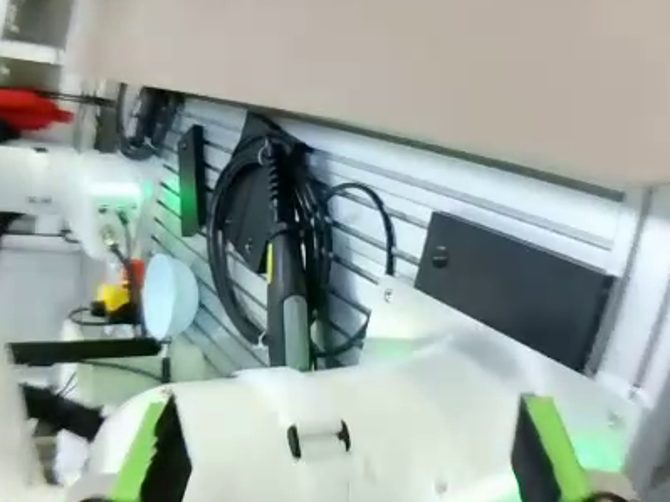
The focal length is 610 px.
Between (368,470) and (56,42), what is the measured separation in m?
4.446

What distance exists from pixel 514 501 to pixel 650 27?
0.266m

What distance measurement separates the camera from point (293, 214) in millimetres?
578

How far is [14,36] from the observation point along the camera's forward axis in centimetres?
373.3

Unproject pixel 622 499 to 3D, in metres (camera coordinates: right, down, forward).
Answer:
(0.051, 0.045, 0.095)

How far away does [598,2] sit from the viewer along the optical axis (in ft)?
0.653

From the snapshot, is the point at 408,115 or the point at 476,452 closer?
the point at 408,115

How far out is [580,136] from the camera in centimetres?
20.7

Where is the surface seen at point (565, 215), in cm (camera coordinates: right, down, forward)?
(14.3, -2.2, 36.1)

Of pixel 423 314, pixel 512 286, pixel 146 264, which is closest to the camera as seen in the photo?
pixel 512 286

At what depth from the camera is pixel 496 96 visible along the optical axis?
0.786 ft

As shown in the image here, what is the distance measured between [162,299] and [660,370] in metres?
0.631

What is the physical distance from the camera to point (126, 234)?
0.944 m

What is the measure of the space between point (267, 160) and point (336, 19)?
0.952 feet

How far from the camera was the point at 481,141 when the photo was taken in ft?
0.808

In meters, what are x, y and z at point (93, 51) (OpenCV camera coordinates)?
(-0.379, -0.310, 0.866)

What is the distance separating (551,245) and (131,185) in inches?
30.66

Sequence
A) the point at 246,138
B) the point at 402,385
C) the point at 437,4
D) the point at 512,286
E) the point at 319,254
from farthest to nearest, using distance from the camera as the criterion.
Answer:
1. the point at 246,138
2. the point at 319,254
3. the point at 512,286
4. the point at 402,385
5. the point at 437,4

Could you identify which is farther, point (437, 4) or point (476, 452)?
point (476, 452)

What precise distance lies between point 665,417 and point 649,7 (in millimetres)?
246

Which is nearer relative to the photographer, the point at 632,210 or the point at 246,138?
the point at 632,210

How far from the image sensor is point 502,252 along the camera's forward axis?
39.2 cm

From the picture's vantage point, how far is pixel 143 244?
97.3 centimetres
